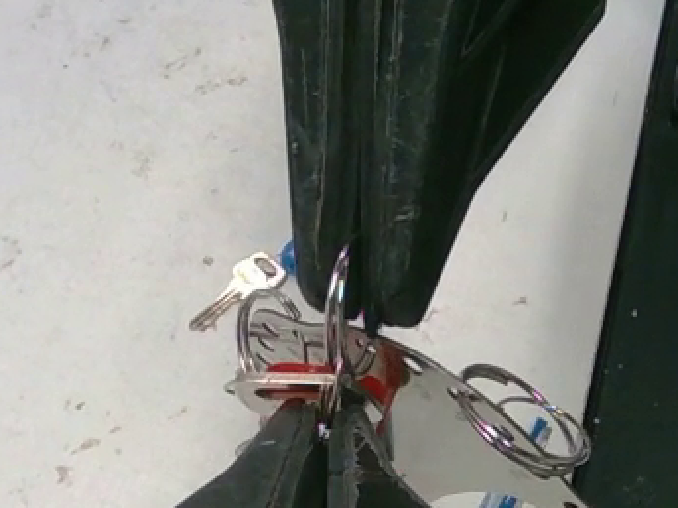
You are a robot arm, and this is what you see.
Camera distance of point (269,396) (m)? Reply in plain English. The camera depth at point (269,396) is 0.144 meters.
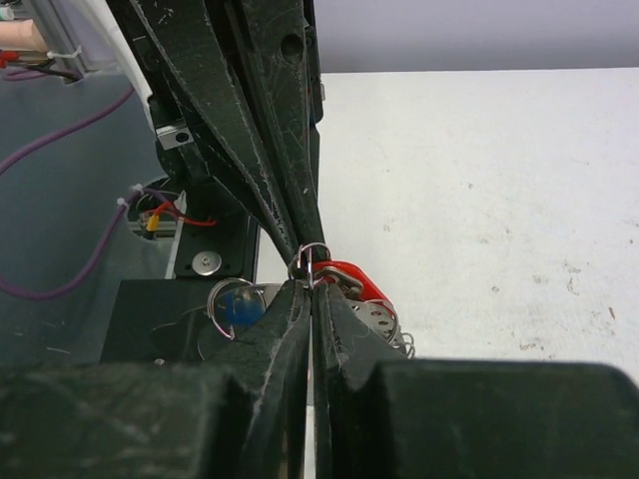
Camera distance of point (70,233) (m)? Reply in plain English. The camera depth at point (70,233) is 0.477 meters.
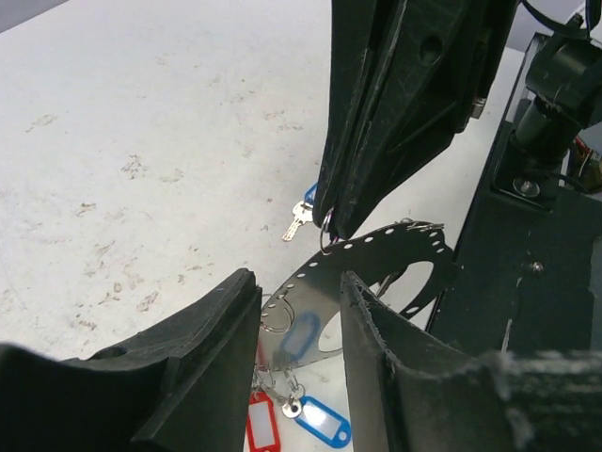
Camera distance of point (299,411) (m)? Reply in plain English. The camera depth at point (299,411) is 0.308 meters.
